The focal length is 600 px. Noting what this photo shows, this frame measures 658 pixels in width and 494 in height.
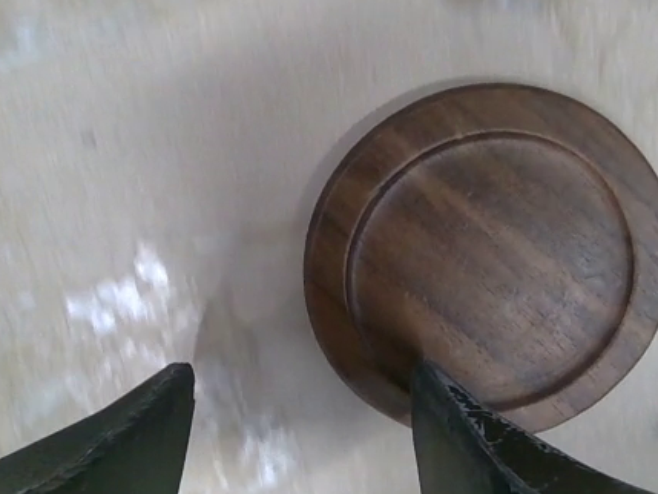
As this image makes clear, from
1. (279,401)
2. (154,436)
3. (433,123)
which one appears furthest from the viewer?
(279,401)

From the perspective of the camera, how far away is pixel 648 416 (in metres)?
0.158

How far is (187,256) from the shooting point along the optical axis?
15.1cm

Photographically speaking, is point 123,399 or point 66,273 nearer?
point 123,399

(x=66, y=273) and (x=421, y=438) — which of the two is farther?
(x=66, y=273)

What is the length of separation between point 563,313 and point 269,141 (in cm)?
8.4

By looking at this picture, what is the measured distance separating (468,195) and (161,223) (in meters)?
0.075

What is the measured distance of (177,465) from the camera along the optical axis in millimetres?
127

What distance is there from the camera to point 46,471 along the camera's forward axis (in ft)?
0.259

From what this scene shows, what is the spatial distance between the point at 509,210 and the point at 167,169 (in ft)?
0.272

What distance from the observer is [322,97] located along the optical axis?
0.466 ft

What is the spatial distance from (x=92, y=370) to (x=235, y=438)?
0.139ft

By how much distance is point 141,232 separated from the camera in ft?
0.493

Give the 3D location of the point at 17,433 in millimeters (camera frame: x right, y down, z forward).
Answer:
(-87, 52, 163)

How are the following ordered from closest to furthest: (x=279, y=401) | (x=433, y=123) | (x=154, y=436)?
(x=154, y=436), (x=433, y=123), (x=279, y=401)

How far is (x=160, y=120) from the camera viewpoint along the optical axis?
0.144 m

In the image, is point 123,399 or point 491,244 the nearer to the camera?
point 123,399

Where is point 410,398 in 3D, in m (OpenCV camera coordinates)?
(0.020, 0.038, 0.147)

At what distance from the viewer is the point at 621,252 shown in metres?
0.143

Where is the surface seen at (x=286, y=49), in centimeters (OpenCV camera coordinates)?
(-1.0, -4.5, 14.0)

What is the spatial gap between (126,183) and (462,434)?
0.328 ft

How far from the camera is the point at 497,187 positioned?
0.140 metres

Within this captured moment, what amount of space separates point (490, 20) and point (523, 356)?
0.080 meters
